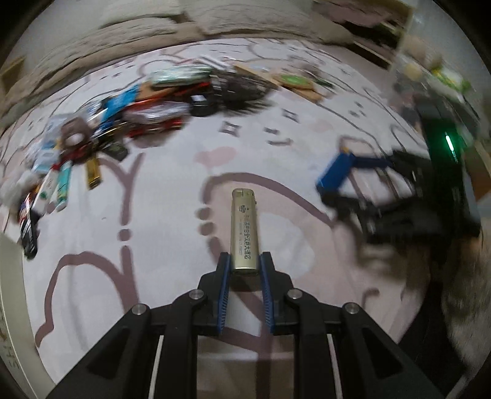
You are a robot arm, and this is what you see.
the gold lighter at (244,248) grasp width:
18 millimetres
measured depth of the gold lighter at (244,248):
120 millimetres
